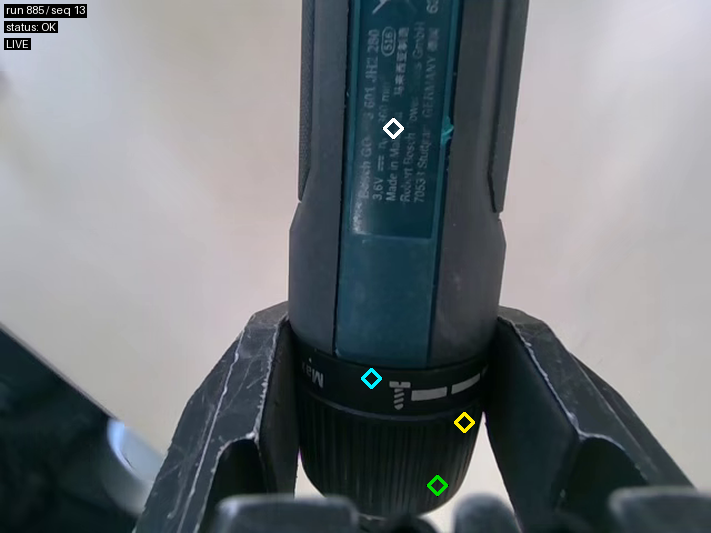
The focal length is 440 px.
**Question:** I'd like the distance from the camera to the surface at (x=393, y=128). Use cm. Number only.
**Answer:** 6

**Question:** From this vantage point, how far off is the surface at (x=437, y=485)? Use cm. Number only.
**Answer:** 8

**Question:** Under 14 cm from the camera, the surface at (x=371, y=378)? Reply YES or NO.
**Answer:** YES

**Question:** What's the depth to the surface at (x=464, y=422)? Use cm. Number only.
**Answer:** 8

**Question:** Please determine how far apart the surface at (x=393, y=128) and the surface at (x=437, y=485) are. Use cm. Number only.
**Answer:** 6

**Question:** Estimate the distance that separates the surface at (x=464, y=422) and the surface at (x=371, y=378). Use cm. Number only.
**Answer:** 2

